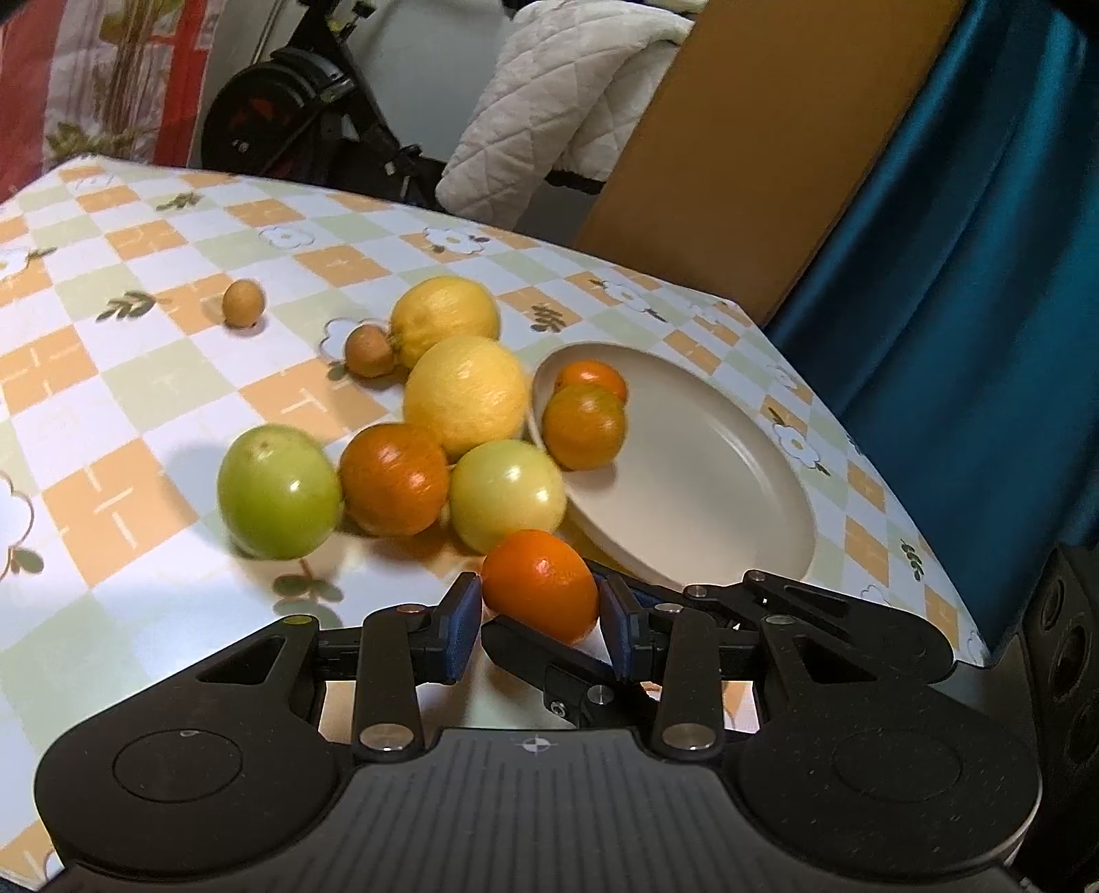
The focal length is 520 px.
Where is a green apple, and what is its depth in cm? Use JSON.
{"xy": [279, 499], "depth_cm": 14.9}
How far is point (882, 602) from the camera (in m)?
0.31
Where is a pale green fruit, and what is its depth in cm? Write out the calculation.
Pixel: (507, 495)
Edge pixels: (448, 512), (561, 474)
Apparent span = sqrt((561 - 448)^2 + (512 - 474)^2) = 119 px
Actual span: about 4.7 cm
Distance = focal length * actual span / apparent span = 520 * 4.7 / 119 = 20.5 cm
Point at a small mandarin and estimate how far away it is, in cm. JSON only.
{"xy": [541, 584], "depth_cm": 14.6}
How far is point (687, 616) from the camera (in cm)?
10.0
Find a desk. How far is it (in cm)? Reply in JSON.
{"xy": [172, 385], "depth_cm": 19.9}
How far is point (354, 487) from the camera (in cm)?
17.7
